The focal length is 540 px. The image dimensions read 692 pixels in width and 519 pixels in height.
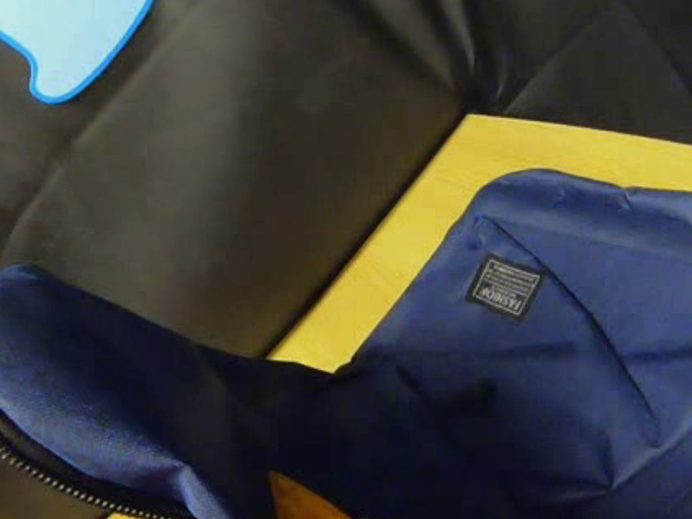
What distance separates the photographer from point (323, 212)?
53.6 centimetres

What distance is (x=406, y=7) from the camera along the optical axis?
49.0 cm

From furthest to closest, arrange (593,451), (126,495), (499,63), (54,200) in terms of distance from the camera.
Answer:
(499,63) → (54,200) → (593,451) → (126,495)

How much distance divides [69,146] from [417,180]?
0.377m

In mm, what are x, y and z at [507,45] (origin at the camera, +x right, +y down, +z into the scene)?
(200, -279, 541)

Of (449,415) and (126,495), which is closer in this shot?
(126,495)

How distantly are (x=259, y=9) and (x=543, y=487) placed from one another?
47.0 centimetres

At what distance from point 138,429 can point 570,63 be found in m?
0.637

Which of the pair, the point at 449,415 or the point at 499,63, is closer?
the point at 449,415

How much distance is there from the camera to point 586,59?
1.797ft

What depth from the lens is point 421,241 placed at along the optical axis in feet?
1.709

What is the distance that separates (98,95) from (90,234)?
14.2 centimetres

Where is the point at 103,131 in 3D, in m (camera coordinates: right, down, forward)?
(-0.204, -0.127, 0.399)

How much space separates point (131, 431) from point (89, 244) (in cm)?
37.6

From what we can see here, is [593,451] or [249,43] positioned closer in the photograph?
[593,451]

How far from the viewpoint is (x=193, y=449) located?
0.106 metres

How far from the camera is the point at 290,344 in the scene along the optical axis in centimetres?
56.1

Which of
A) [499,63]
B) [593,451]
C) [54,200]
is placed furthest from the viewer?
[499,63]

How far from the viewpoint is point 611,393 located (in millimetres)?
220

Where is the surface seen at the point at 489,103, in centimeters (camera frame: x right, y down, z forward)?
(17.9, -20.8, 58.5)

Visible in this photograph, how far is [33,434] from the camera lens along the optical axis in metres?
0.094

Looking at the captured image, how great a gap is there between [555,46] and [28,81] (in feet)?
1.865

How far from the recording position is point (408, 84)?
0.531m
